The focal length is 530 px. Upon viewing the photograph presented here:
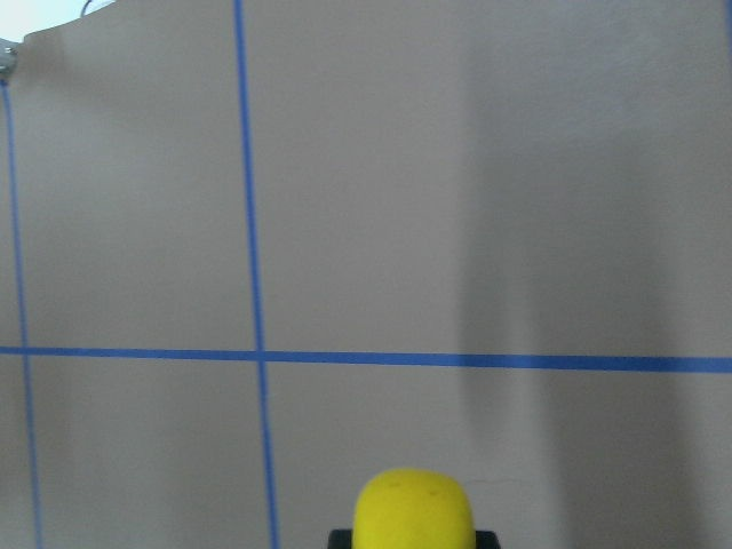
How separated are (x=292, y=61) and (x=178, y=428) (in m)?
0.40

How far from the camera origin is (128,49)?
599 millimetres

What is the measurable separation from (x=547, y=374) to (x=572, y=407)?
0.03 meters

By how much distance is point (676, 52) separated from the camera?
340mm

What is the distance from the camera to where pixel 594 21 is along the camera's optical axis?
0.36 meters

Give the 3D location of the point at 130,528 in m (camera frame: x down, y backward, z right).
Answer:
(0.299, -0.612, -0.274)

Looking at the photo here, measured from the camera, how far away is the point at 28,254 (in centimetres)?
70.5

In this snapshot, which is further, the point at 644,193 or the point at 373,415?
the point at 373,415

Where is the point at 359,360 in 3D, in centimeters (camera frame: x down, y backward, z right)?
(7.7, -45.9, -0.6)

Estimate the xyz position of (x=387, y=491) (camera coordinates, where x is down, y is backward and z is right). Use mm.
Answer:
(57, -136, 5)

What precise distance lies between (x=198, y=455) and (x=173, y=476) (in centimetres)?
4.8

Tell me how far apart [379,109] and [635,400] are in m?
0.30

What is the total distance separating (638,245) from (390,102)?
0.728ft

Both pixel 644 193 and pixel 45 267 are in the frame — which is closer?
pixel 644 193

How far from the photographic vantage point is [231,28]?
52.4cm

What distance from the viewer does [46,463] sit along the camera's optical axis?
2.279 feet

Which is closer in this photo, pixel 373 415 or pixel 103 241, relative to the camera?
pixel 373 415

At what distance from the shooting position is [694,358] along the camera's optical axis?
338 mm

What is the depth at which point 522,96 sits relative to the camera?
0.39 meters

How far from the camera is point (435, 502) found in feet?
0.43

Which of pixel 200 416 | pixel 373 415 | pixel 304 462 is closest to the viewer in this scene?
pixel 373 415

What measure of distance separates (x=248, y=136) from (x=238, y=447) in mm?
309

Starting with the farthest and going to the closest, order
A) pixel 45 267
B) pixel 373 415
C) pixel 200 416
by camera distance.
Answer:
pixel 45 267 > pixel 200 416 > pixel 373 415
